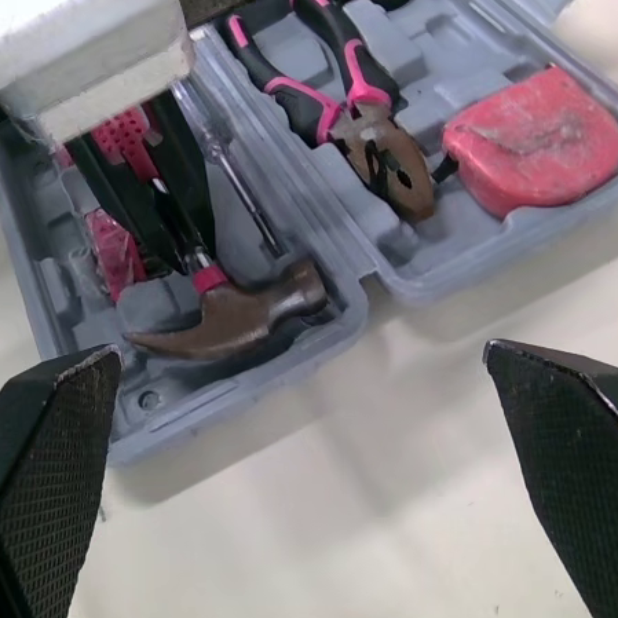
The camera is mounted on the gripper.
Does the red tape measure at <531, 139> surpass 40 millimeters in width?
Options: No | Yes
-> Yes
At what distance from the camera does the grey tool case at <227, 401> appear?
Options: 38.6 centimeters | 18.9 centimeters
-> 18.9 centimeters
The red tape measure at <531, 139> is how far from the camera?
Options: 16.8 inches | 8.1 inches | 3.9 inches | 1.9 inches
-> 8.1 inches
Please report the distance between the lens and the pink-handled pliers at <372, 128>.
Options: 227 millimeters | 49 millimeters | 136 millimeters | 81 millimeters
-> 227 millimeters
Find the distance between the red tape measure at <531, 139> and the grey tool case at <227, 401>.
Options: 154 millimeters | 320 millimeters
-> 154 millimeters
